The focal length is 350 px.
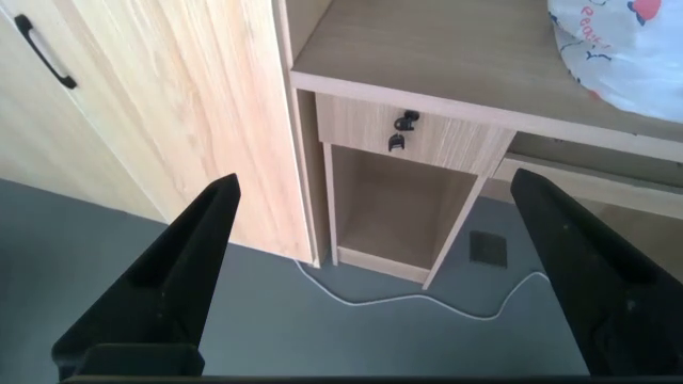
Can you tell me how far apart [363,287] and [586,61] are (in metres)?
0.784

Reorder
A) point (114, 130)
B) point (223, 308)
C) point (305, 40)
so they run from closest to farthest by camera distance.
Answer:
point (305, 40) → point (114, 130) → point (223, 308)

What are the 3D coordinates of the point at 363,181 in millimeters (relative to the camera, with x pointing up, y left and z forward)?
(60, -61, 1086)

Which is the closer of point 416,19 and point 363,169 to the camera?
point 416,19

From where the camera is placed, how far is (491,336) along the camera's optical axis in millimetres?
966

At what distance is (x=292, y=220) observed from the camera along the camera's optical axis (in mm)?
820

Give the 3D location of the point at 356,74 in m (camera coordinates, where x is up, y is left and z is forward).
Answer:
(0.173, -0.018, 0.472)

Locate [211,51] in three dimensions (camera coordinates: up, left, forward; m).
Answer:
(0.210, 0.185, 0.484)

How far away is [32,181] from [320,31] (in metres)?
1.168

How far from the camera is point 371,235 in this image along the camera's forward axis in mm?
986

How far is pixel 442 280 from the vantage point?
1058 millimetres

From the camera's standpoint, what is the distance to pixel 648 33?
0.376 m

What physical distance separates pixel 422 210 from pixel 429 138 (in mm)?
535

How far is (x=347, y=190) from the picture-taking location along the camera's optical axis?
2.899 feet

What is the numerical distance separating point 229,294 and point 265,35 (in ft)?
2.608

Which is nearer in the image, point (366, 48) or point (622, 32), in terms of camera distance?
point (622, 32)

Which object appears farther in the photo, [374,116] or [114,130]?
[114,130]

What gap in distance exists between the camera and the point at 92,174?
929 millimetres

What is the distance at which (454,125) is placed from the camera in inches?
19.39

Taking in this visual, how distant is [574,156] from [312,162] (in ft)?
1.417

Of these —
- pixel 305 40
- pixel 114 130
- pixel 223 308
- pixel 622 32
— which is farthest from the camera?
pixel 223 308

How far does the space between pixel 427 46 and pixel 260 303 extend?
810 mm

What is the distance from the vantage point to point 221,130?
2.030ft
